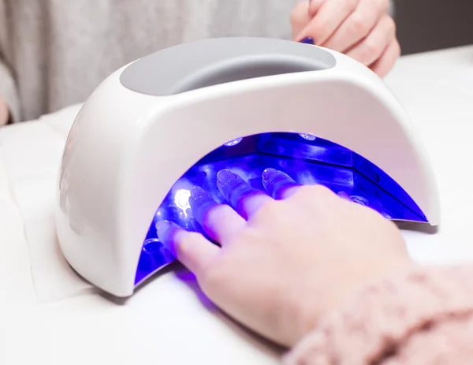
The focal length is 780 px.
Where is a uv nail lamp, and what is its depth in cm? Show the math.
Position in the image: (229, 132)
Opposite edges: (59, 183), (400, 110)
Span in pixels = sqrt((400 - 59)^2 + (183 - 110)^2) = 349 px
Real span: about 20.0 cm
Distance = focal length * real span / span in pixels = 780 * 20.0 / 349 = 44.7 cm
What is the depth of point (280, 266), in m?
0.395
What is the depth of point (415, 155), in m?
0.472
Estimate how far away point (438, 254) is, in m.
0.457
